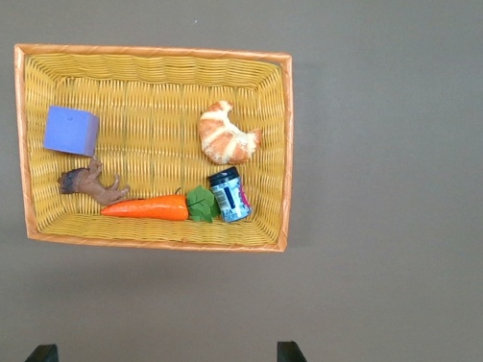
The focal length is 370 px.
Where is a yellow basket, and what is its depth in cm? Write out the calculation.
Position in the image: (148, 95)
Edge pixels: (19, 144), (292, 152)
Apparent size = sqrt((292 - 19)^2 + (152 - 144)^2) = 273 px
Real size: about 39.4 cm
Distance = focal length * real size / apparent size = 370 * 39.4 / 273 = 53.4 cm
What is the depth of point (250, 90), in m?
0.58
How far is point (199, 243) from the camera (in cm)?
56.5
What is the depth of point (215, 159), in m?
0.57
